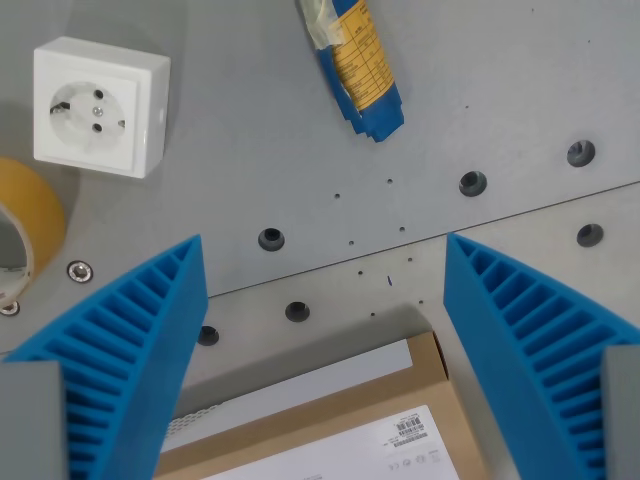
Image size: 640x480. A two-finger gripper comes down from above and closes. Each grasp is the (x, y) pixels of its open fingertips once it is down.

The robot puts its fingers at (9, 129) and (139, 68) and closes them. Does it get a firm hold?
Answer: No

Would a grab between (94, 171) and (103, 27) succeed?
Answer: Yes

